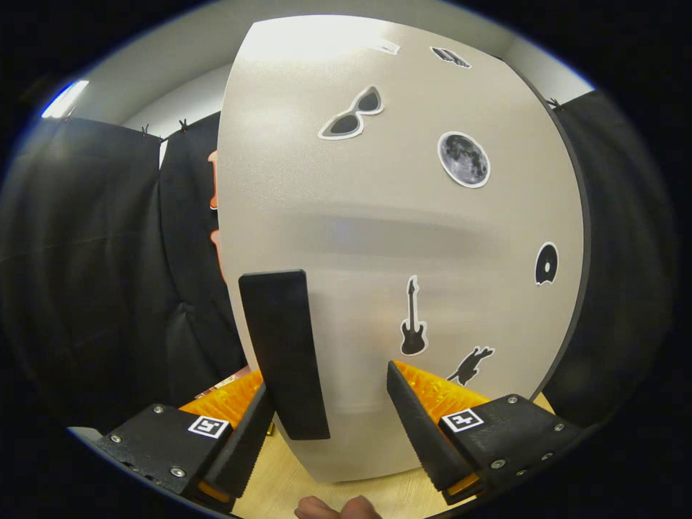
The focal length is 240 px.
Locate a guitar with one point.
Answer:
[413,319]

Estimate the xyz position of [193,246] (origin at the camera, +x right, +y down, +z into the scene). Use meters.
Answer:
(-0.665, -0.071, 0.881)

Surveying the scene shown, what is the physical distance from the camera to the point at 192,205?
0.87m

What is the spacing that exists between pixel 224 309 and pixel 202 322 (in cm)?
14.2

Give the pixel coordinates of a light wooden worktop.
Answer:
[275, 483]

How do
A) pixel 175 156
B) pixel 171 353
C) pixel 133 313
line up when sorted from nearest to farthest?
pixel 133 313
pixel 171 353
pixel 175 156

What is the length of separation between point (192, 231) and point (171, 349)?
630mm

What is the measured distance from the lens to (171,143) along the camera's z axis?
0.87 metres

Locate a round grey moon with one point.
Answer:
[463, 159]

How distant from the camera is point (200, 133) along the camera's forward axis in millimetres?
849

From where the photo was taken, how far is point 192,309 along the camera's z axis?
89.1 cm

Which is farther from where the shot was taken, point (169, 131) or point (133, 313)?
point (169, 131)

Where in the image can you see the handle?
(284, 353)

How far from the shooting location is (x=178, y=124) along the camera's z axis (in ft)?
2.83

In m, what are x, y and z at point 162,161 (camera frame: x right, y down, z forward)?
(-0.953, -0.618, 0.858)

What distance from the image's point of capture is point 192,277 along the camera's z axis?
2.924 feet

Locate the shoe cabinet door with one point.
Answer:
[397, 237]

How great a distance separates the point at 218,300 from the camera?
35.96 inches

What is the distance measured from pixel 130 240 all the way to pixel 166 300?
364 mm

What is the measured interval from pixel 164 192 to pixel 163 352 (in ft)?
2.83

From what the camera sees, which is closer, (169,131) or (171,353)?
(171,353)

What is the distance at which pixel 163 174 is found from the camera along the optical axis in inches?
33.61
